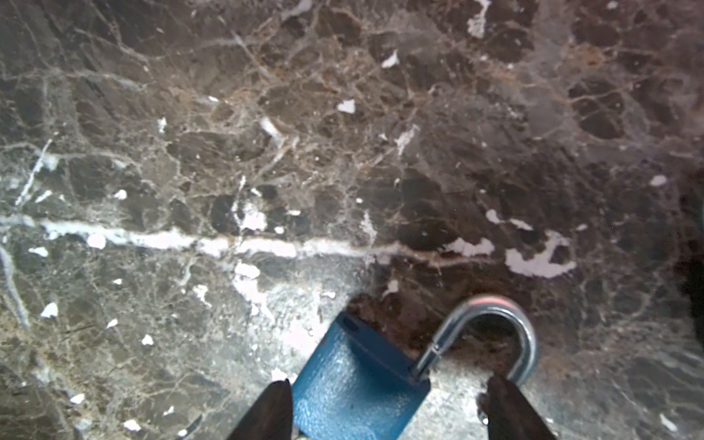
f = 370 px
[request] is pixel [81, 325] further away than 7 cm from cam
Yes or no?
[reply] yes
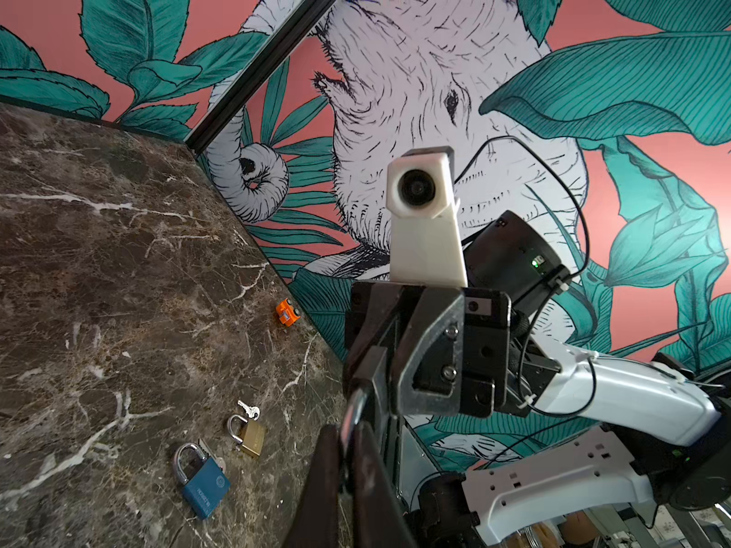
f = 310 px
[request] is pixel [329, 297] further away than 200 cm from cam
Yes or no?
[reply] no
